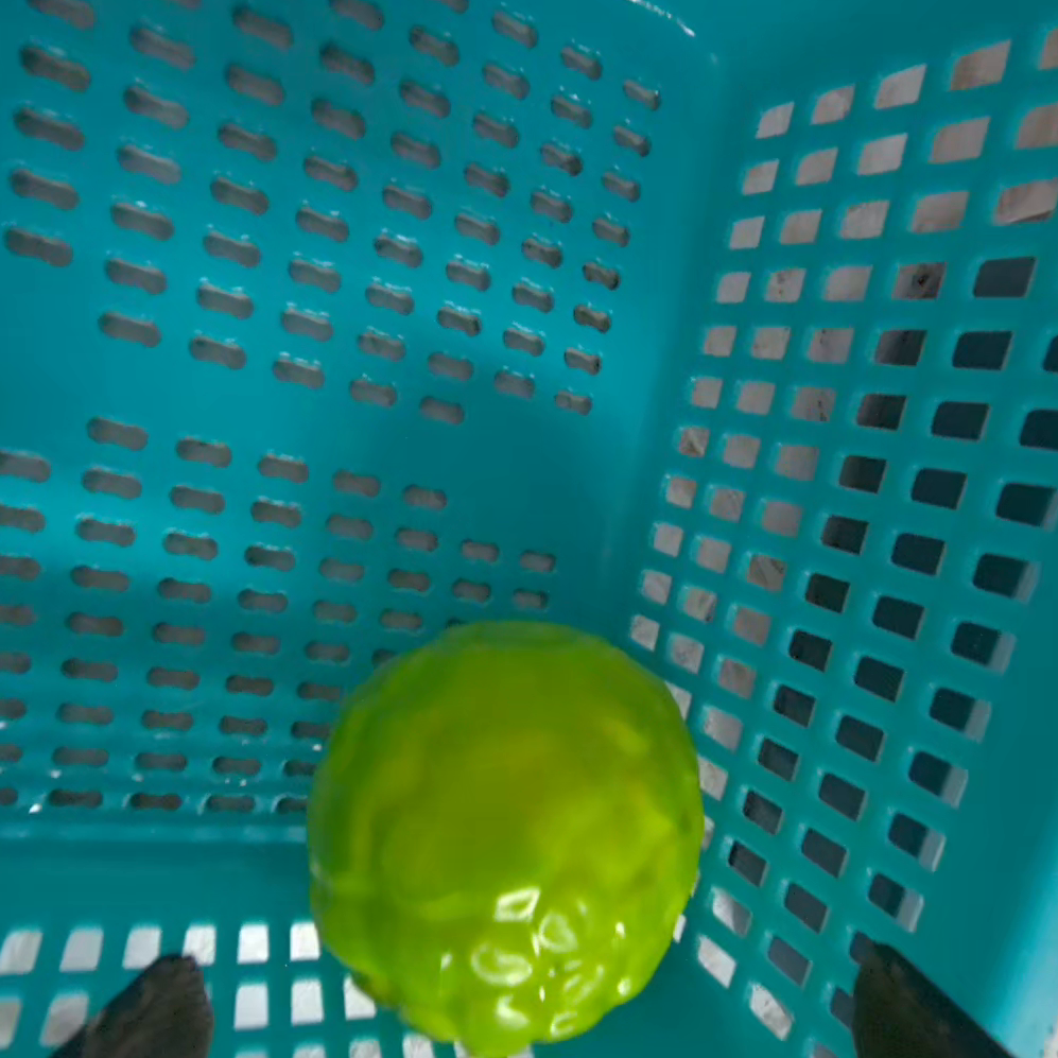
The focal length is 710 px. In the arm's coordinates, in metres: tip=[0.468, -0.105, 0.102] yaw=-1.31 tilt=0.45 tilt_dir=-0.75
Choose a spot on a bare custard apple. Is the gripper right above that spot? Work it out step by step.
Bare custard apple: at (501, 836)
Going straight down, the gripper lands at: (501, 925)
Error right in the picture ≈ 0.002 m
Error up in the picture ≈ 0.011 m
Picture right, in the arm's axes = (cos(yaw), sin(yaw)) = (cos(-1.31), sin(-1.31)) = (0.258, -0.966)
Picture up, in the arm's axes = (-sin(yaw), cos(yaw)) = (0.966, 0.258)
Move = error right * picture right + error up * picture up = 0.002 * (0.258, -0.966) + 0.011 * (0.966, 0.258) = (0.011, 0.001) m
Goal = tip + move = (0.468, -0.105) + (0.011, 0.001) = (0.479, -0.104) m
Length of the move = sqrt(0.011^2 + 0.001^2) = 0.011 m
Lined up (within 0.02 m)? 0.011 < 0.02, so yes
